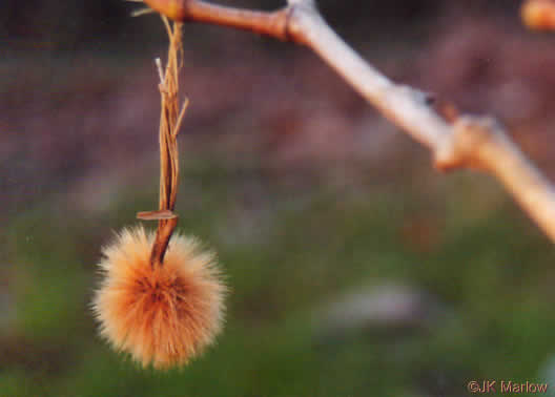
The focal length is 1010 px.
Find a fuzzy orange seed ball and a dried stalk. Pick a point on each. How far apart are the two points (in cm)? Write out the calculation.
Fuzzy orange seed ball: pixel (159, 298), depth ≈ 21.4 cm
Dried stalk: pixel (168, 145), depth ≈ 20.3 cm
Offset in the image plane ≈ 3.2 cm
Depth offset = 21.4 − 20.3 = 1.1 cm
Straight-line distance = √(offset in the image plane² + depth offset²) = √(3.2² + 1.1²) = 3.4 cm
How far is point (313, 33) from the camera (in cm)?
17.4
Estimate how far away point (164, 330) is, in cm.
21.2
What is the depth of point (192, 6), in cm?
18.4
